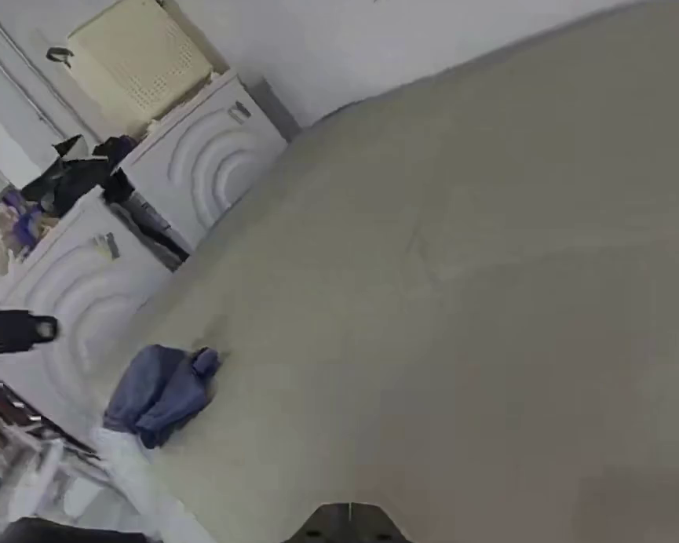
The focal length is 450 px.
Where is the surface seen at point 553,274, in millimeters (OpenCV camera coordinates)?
(177, 0, 342)

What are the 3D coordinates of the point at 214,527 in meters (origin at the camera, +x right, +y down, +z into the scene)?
(-0.123, 0.243, 0.370)

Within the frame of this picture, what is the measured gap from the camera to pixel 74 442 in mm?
1061

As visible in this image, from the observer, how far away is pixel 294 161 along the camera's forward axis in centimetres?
121.6

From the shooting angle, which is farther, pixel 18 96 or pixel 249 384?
pixel 18 96

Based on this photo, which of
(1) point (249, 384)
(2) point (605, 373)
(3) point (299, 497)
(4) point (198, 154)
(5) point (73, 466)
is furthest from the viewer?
(4) point (198, 154)

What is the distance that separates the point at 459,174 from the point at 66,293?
3.405ft

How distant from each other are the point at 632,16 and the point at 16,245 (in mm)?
1607

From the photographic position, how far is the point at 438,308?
40.4 cm

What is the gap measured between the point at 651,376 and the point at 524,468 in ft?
0.326

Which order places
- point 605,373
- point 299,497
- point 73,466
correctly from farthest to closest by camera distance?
point 73,466
point 299,497
point 605,373

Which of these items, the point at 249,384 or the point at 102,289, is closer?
the point at 249,384

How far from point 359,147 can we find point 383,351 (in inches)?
24.89

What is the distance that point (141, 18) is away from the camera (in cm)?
136.2

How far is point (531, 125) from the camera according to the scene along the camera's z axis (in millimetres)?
557

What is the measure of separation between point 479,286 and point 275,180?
0.878 metres

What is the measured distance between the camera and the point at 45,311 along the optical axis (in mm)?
1023

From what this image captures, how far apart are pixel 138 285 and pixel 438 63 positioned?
1.058 metres

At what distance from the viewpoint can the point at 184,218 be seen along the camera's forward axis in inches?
51.68

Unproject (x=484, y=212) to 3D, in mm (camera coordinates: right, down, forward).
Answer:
(158, -67, 471)

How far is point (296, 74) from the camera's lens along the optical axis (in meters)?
1.493

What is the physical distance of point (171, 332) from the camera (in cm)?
82.9

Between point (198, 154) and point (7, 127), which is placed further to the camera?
point (7, 127)
